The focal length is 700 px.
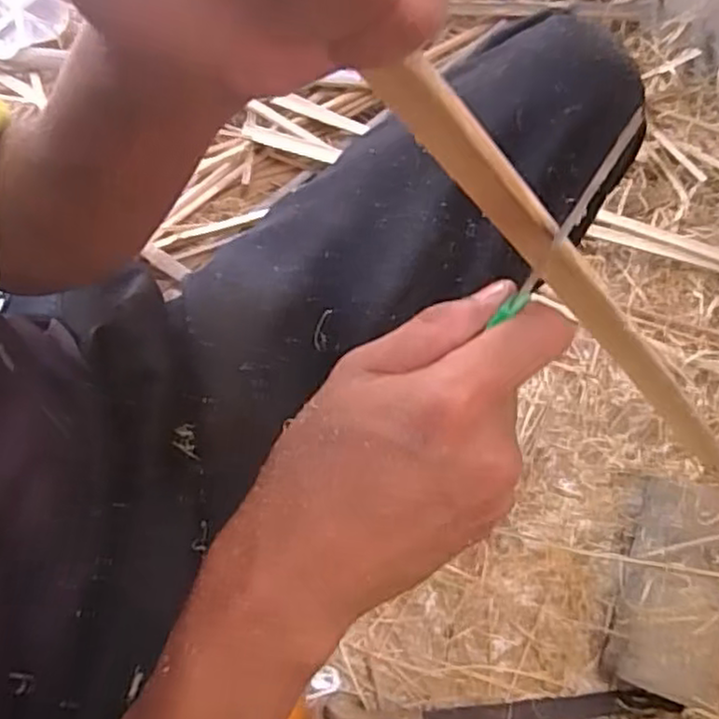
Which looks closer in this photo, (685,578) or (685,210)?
(685,578)

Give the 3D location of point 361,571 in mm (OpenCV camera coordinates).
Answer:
(1, 67, 225)

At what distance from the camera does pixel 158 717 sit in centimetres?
22.9

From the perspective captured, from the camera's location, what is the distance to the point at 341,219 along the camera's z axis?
1.324ft

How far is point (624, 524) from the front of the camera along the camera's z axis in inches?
29.38

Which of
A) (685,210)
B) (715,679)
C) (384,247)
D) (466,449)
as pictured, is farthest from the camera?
(685,210)

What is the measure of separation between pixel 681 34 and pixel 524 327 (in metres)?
0.86

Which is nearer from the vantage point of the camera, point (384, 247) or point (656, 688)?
point (384, 247)

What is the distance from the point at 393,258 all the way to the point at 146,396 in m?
0.17

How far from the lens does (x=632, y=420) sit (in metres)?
0.79

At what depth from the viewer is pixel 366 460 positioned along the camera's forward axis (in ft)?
0.71

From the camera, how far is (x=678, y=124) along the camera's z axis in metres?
0.88

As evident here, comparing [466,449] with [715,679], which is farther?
[715,679]

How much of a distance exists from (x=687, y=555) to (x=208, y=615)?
1.971ft

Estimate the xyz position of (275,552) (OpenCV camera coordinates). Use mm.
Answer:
(-27, 61, 225)

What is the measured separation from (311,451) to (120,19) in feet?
0.43

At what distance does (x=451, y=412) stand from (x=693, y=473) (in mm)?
642

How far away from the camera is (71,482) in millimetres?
357

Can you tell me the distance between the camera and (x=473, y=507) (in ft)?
0.72

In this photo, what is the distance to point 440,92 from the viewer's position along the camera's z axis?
17.2 cm

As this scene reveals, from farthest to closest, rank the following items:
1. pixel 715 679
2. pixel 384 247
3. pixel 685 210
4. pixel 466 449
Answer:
pixel 685 210
pixel 715 679
pixel 384 247
pixel 466 449

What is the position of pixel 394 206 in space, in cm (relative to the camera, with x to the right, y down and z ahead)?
(2.0, -8.6, 39.2)

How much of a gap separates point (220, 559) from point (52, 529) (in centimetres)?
14.7
